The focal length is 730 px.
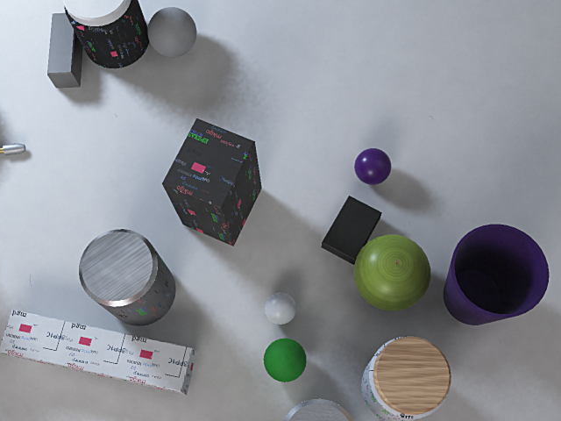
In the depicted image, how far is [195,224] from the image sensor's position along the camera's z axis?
2.526 ft

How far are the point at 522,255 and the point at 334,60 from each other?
0.321 metres

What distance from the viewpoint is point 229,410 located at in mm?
731

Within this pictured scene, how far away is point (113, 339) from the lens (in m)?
0.720

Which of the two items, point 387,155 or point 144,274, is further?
point 387,155

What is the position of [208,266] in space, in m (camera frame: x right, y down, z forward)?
(-0.078, 0.060, 0.780)

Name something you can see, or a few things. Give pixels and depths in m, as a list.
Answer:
- ball (280,308): 0.730 m
- can (127,277): 0.665 m
- block (351,230): 0.767 m

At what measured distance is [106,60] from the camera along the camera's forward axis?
2.754 ft

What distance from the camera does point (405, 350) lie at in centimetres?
63.0

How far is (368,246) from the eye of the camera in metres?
0.724

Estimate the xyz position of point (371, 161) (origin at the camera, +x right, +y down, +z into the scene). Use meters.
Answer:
(0.096, -0.051, 0.771)

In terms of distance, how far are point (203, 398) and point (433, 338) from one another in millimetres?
242

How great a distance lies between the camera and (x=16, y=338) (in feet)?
2.371

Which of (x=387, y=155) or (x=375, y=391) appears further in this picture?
(x=387, y=155)

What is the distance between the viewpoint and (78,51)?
33.54 inches

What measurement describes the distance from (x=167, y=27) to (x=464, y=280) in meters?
0.426

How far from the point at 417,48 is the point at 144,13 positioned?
33.3 centimetres
